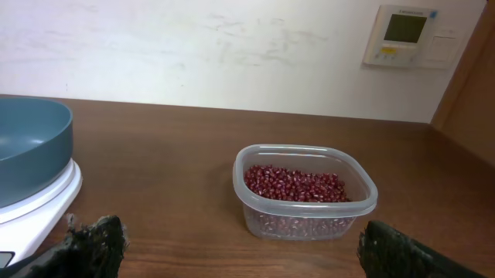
Toward the white scale at 29,217: must the bowl at 288,220 shift left or right in the frame?
Left.
Would the fingertips stop short of the bowl at 288,220 with the gripper advancing 30 cm? True or false?
False.
